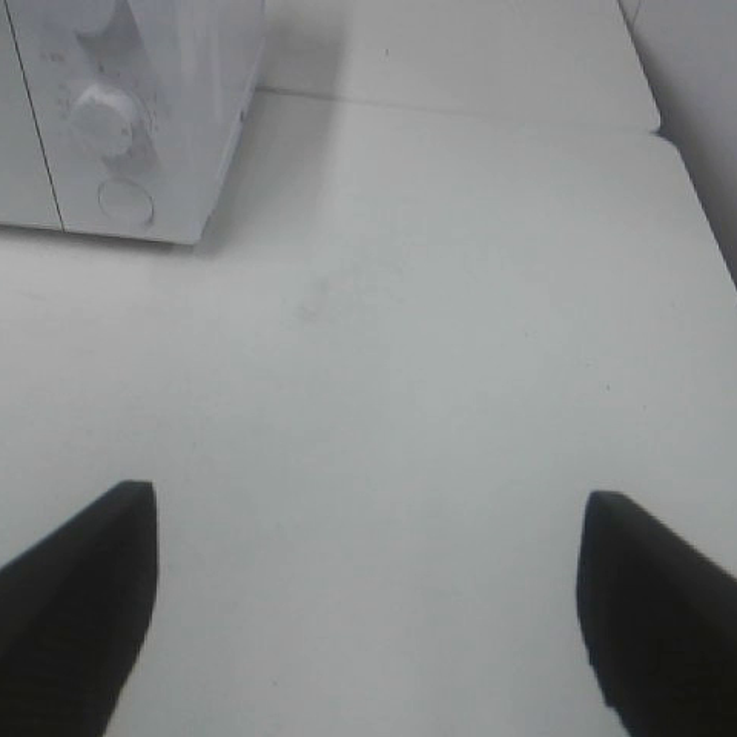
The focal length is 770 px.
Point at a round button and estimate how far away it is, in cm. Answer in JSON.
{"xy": [126, 203], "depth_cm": 50.6}
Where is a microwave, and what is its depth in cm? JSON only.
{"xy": [72, 115], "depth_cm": 44.5}
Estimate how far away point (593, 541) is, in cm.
11.7
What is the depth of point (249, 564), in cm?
38.8
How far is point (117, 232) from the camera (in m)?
0.524
